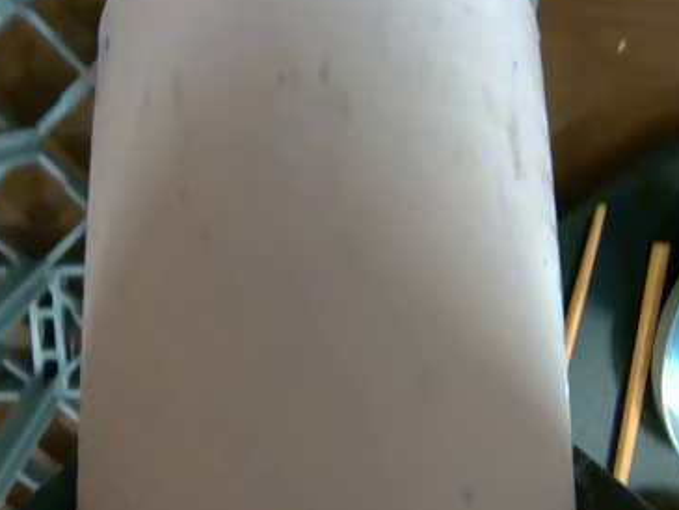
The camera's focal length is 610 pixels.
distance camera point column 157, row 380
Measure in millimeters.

about 72 millimeters

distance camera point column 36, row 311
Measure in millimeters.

about 250 millimeters

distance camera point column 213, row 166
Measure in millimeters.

about 75 millimeters

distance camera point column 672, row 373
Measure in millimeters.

about 329 millimeters

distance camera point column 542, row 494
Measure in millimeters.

about 75 millimeters

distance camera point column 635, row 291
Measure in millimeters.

about 317 millimeters

